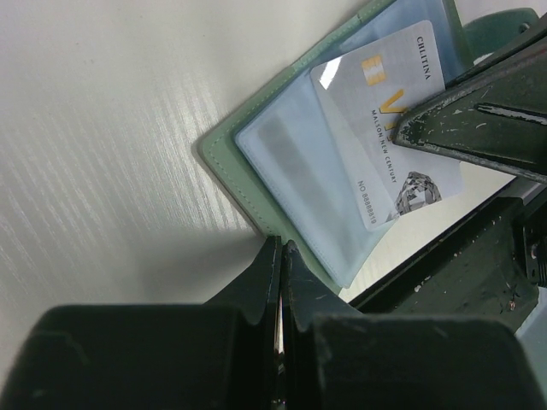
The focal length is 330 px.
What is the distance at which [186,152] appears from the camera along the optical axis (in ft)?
0.417

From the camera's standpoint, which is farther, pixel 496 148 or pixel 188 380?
pixel 496 148

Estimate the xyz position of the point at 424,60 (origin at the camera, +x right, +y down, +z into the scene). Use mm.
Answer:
(66, -66, 150)

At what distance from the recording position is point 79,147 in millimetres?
108

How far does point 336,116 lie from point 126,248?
0.104 meters

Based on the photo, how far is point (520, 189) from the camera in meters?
0.288

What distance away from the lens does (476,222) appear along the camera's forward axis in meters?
0.253

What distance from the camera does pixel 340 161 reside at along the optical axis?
15.8 cm

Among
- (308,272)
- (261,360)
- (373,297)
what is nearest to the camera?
(261,360)

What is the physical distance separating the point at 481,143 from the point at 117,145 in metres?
0.151

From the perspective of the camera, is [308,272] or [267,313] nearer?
[267,313]

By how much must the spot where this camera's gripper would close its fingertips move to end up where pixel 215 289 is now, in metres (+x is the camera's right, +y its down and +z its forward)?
(-0.027, 0.016, -0.010)

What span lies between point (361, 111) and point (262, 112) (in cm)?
4.8

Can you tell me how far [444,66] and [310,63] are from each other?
87 mm

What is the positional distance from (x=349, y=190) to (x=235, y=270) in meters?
0.067

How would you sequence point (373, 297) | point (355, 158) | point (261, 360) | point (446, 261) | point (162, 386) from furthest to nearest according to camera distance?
point (446, 261) → point (373, 297) → point (355, 158) → point (261, 360) → point (162, 386)

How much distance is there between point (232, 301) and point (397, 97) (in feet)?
0.404

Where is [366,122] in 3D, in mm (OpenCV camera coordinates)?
(41, -39, 156)

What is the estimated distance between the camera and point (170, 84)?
121 mm

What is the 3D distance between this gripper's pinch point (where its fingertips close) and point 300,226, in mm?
14

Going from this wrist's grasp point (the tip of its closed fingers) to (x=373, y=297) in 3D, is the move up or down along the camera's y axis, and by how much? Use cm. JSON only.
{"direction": "down", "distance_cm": 3.6}

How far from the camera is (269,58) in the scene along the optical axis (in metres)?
0.142

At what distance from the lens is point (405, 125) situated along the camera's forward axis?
0.498ft

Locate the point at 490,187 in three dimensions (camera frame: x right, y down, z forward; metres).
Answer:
(0.166, -0.014, 0.259)

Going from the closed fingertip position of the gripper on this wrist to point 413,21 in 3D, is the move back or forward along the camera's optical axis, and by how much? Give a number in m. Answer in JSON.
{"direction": "forward", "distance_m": 0.023}

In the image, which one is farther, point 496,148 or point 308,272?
point 496,148

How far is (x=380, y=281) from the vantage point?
0.202 meters
